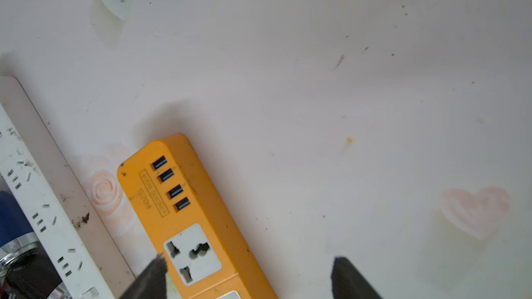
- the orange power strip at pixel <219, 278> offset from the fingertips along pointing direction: 2.1 in
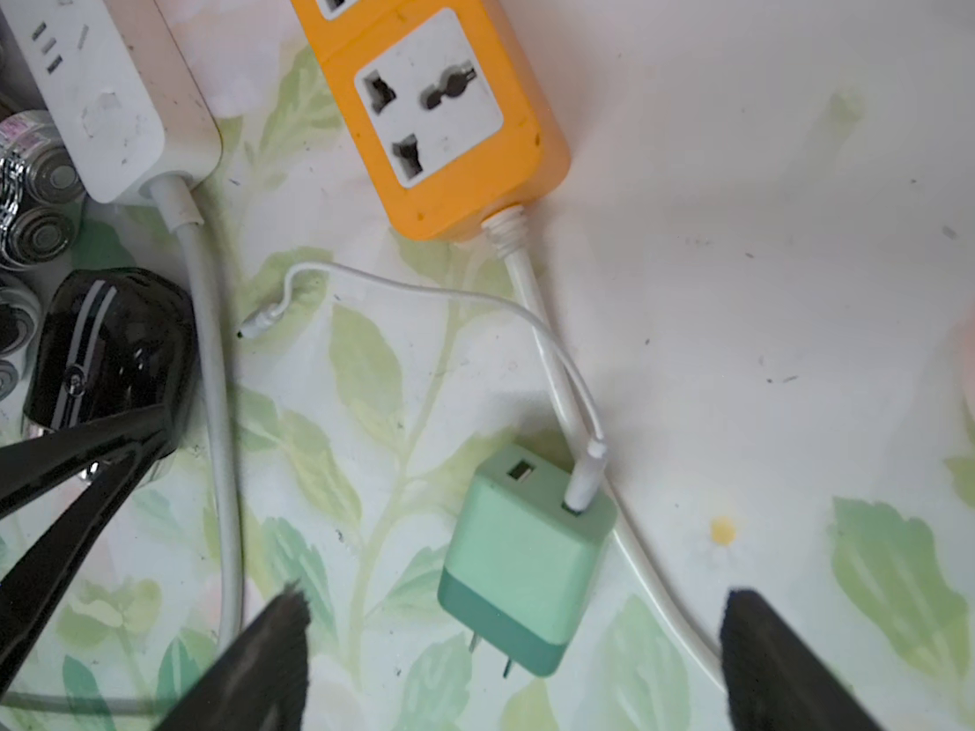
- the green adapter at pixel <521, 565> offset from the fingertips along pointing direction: 2.0 in
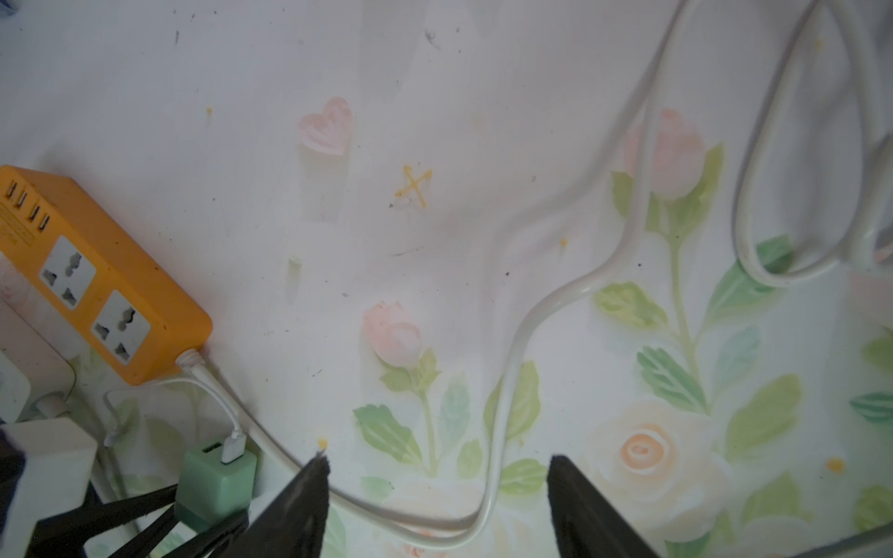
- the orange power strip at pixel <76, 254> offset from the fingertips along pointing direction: 5.0 in
